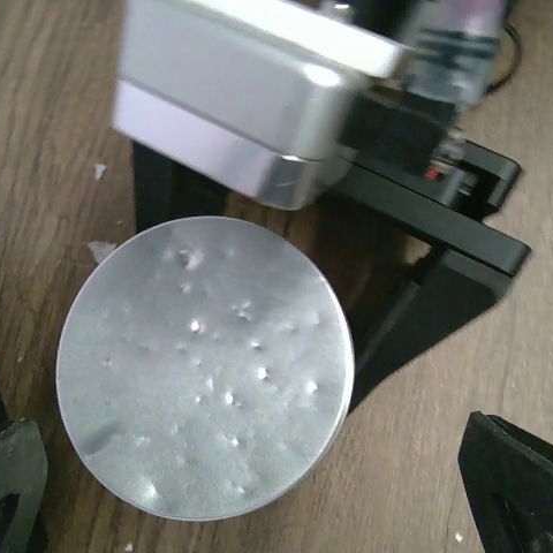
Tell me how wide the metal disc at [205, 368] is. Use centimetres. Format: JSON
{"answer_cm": 8.0}

